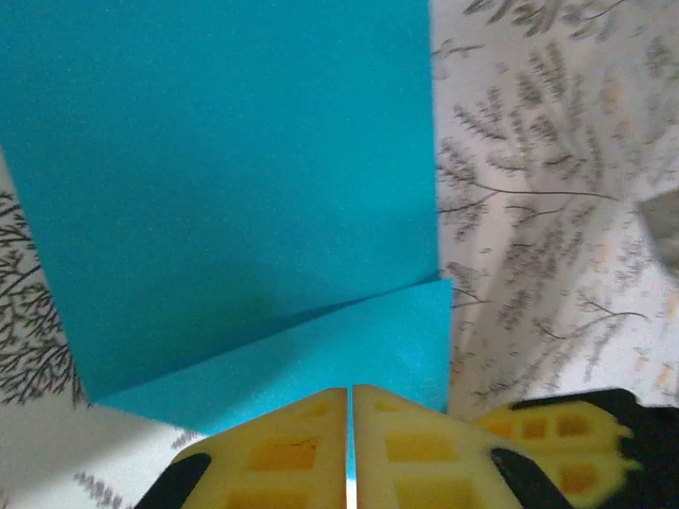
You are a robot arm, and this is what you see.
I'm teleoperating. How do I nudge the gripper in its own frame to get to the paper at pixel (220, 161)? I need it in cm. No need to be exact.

Left 3 cm; up 5 cm; forward 2 cm

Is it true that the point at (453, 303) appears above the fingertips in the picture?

Yes

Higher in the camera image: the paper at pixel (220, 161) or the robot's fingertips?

The paper at pixel (220, 161)

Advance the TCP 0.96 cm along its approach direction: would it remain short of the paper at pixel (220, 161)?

Yes

